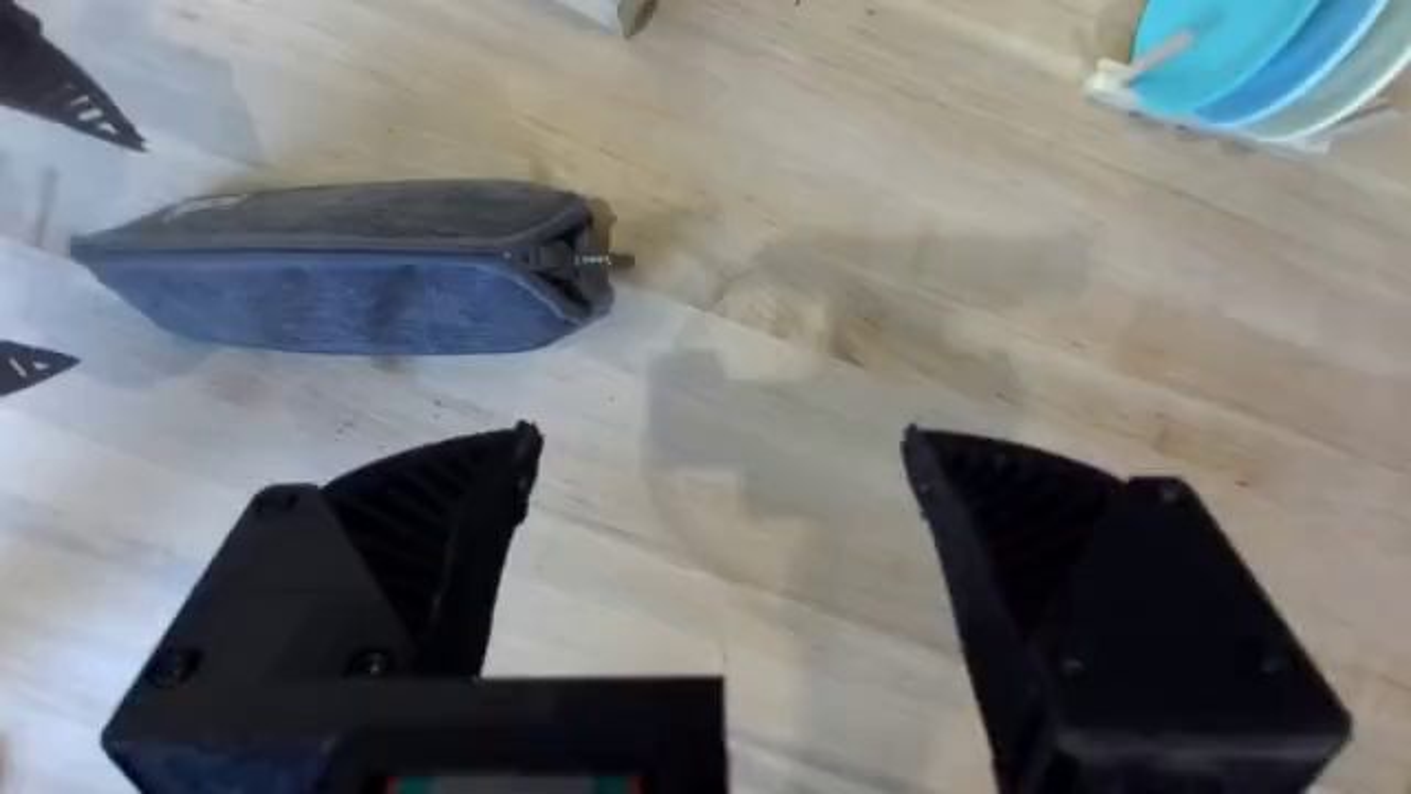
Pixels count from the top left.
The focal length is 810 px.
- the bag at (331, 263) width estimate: 8.7 centimeters
